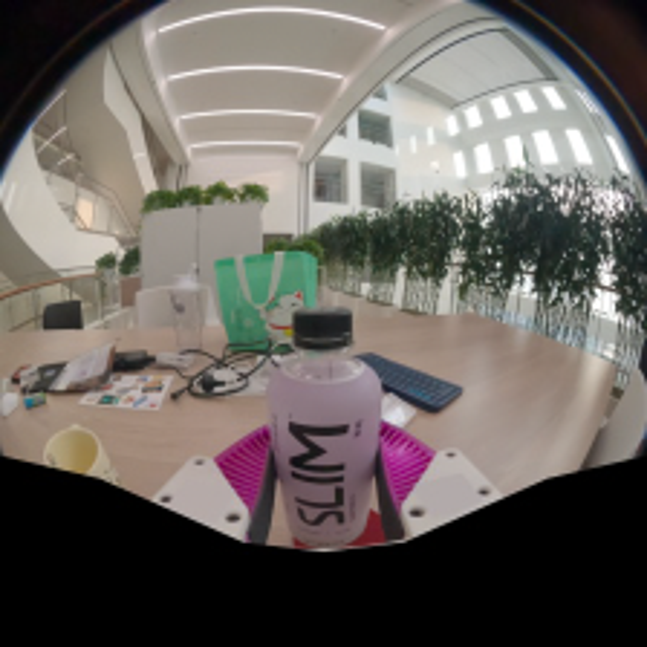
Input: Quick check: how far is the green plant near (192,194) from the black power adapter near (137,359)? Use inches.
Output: 114.0 inches.
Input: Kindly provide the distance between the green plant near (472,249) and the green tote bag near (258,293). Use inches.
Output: 95.8 inches.
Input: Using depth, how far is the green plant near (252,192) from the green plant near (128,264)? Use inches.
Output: 74.6 inches.
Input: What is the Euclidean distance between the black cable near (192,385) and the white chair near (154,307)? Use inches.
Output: 29.2 inches.
